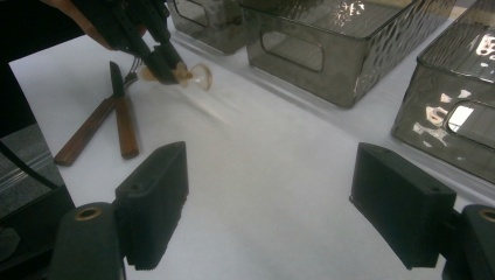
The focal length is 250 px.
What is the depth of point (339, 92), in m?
0.249
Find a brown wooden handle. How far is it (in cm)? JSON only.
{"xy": [68, 154], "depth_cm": 25.0}
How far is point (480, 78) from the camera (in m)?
0.151
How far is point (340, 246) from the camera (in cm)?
17.1
